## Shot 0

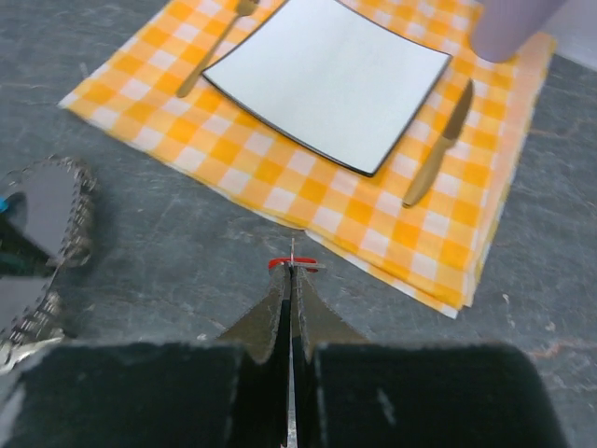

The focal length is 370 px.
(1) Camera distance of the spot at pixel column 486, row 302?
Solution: 346 mm
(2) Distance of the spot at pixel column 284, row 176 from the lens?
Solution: 368 mm
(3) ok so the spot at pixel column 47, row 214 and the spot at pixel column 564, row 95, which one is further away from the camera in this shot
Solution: the spot at pixel column 564, row 95
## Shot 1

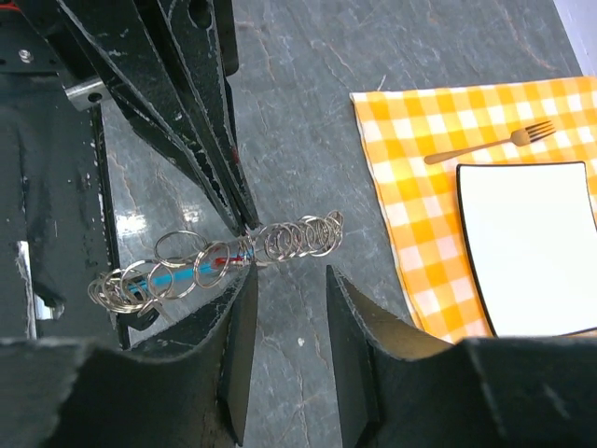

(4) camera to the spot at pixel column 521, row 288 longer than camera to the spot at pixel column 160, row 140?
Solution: yes
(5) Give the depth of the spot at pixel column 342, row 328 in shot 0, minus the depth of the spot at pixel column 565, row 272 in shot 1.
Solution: -356 mm
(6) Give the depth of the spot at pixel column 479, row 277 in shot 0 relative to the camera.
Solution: 354 mm
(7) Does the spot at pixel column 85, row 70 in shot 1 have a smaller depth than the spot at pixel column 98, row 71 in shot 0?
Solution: yes
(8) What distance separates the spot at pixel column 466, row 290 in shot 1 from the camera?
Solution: 408 mm
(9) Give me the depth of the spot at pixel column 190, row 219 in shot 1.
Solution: 349 mm
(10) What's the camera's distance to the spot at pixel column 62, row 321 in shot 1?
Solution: 298 mm
